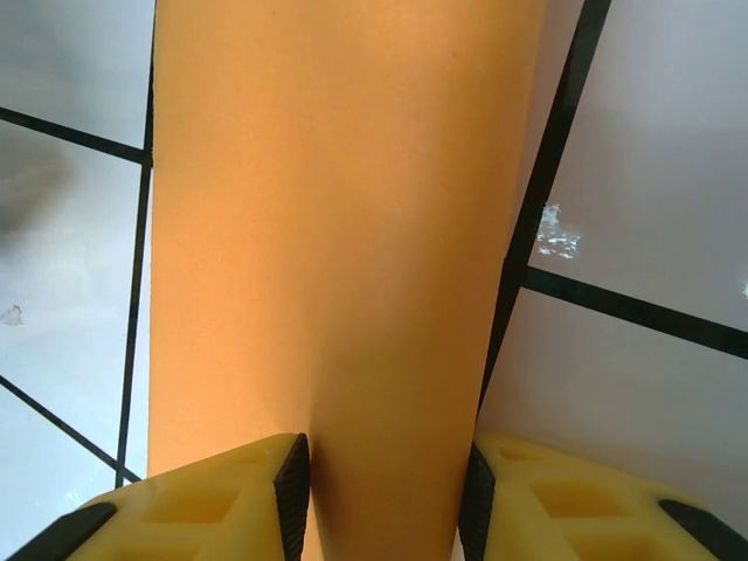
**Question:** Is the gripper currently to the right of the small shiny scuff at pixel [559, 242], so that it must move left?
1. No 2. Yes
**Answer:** 1. No

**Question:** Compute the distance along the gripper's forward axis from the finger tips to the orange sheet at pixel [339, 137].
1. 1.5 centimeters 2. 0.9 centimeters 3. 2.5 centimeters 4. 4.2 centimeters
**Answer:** 3. 2.5 centimeters

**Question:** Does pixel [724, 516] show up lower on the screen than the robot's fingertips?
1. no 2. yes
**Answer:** 2. yes

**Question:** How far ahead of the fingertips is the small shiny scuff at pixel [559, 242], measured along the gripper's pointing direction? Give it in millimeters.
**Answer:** 7 millimeters

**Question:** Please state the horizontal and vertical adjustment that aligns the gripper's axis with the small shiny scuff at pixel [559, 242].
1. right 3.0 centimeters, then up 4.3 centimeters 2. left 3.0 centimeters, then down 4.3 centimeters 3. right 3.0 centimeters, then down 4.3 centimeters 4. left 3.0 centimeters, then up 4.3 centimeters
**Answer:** 1. right 3.0 centimeters, then up 4.3 centimeters

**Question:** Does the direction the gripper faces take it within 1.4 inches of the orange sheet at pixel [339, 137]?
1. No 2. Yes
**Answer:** 1. No

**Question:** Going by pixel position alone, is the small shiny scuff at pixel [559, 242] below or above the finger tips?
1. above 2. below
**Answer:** 1. above

